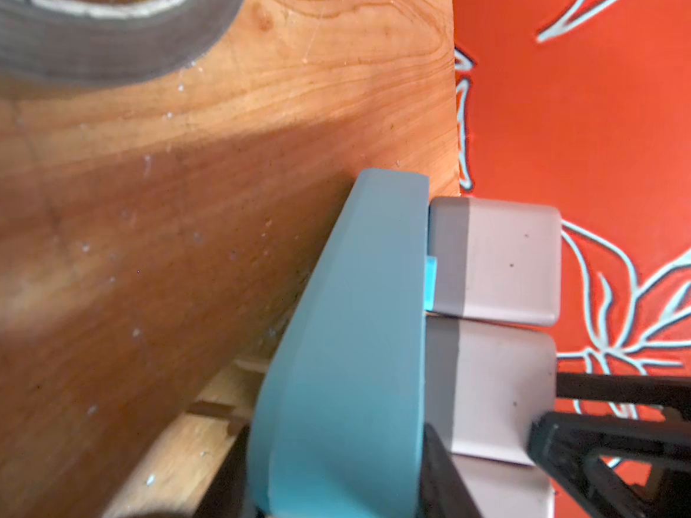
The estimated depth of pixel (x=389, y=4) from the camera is 19.9cm.
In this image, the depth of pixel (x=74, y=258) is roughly 7.2cm.
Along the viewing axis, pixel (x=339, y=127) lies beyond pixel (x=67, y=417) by 8.6cm.
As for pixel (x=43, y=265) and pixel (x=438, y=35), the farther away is pixel (x=438, y=35).
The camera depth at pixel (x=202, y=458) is 10.9cm.
